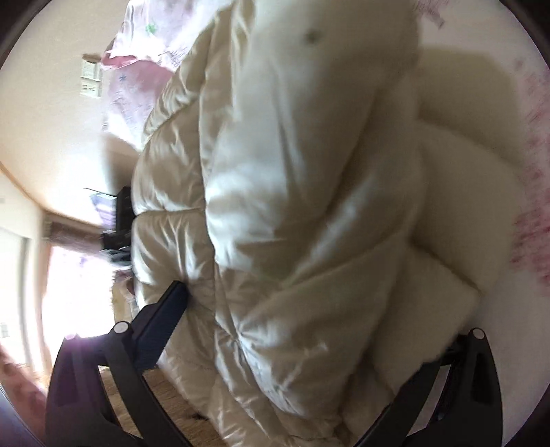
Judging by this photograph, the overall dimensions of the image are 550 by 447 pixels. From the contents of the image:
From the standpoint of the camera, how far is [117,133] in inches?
20.16

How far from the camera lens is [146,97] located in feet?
1.221

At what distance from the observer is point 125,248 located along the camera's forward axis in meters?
0.200

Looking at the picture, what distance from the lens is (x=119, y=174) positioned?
88.8cm

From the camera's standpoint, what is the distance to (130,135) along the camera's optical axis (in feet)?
1.642

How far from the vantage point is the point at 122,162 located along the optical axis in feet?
2.698

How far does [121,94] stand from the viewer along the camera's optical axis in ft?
1.165

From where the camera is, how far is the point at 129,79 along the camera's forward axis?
0.321 m

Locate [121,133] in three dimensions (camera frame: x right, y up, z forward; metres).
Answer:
(-0.503, 0.306, 0.508)

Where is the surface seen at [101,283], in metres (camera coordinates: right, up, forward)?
(-1.590, -0.514, 1.402)

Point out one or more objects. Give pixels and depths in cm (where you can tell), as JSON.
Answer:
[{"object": "flowered bedsheet", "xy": [138, 79], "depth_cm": 32.8}, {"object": "wood floor", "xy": [172, 399]}, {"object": "bright window", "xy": [69, 292]}]
